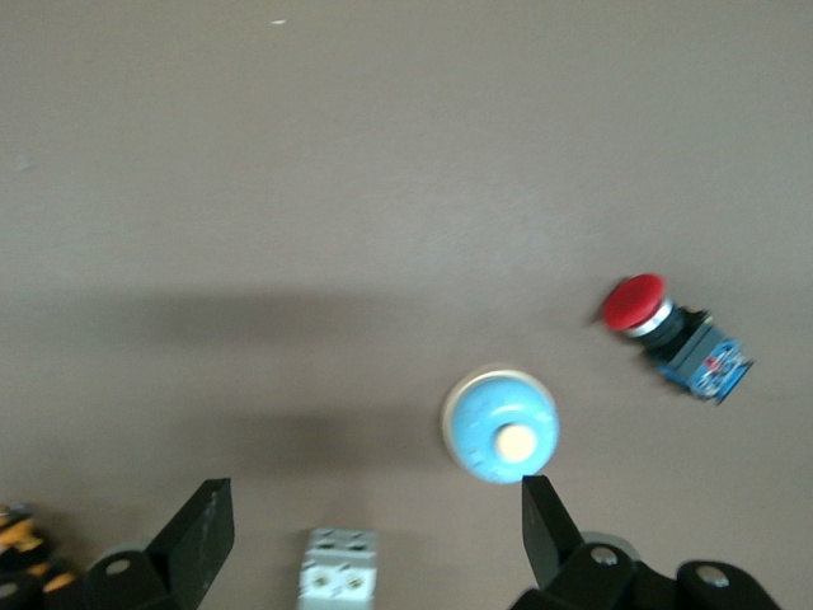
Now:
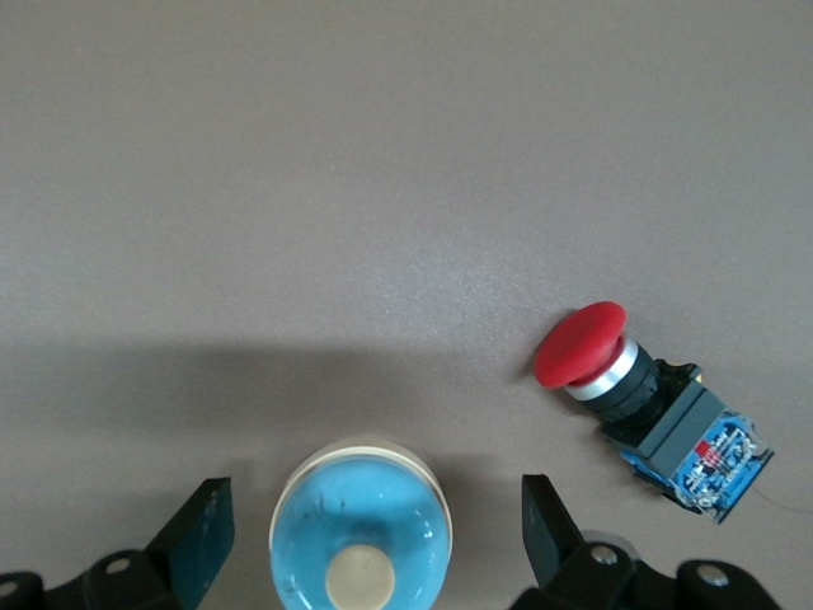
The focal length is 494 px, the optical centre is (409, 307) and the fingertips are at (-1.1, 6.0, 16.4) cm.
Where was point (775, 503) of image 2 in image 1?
[754, 391]
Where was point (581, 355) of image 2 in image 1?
[636, 309]
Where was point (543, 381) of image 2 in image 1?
[611, 326]
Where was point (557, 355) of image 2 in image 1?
[620, 309]
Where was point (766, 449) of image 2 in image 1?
[750, 359]
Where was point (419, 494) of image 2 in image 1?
[539, 396]
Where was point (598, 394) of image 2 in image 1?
[646, 332]
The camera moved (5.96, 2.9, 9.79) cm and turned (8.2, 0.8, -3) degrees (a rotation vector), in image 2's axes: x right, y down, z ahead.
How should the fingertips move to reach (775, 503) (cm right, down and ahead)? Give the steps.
Match in image 1: (754, 391)
Lens distortion: small, but the shift is too small to rely on once the turn is undone
Depth ~ 19.4 cm
Right of the camera ~ 14.6 cm
Down from the camera ~ 7.8 cm
Offset = (right, down, depth) - fingertips = (14.6, 7.8, 19.4) - (-1.1, 6.0, 16.4) = (15.7, 1.8, 3.0) cm
Would the fingertips close on that exact spot? no
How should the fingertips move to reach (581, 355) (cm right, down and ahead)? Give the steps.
Match in image 1: (636, 309)
Lens distortion: small
Without the rotation = (636, 309) rotated by (-8.2, -0.8, 3) degrees = (628, 392)
Shift in x = 628 - 581 = 47 px
Pixels from centre = 628 - 409 = 219 px
Depth = (focal length * move right - pixels from centre * move ahead) / shift = (494 * 5.96 - 219 * 9.79) / 47 = (2944.24 - 2144.01) / 47 = 800.23 / 47 = 17.0 cm
Right of the camera = (x - centre x) * depth / focal length = (581 - 409) * 17.0 / 494 = 5.9 cm
Down from the camera = (y - centre y) * depth / focal length = (355 - 307) * 17.0 / 494 = 1.7 cm
Offset = (right, down, depth) - fingertips = (5.9, 1.7, 17.0) - (-1.1, 6.0, 16.4) = (7.0, -4.3, 0.6) cm
Would the fingertips close on that exact spot? no
